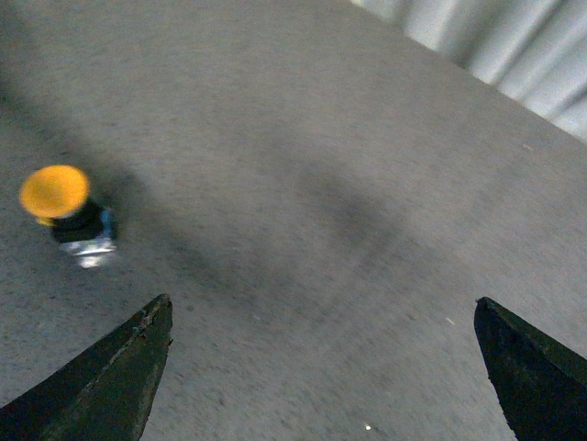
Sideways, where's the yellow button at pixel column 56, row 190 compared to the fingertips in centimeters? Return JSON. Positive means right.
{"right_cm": -15.4}
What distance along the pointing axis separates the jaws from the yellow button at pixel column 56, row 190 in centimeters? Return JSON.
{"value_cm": 12.6}
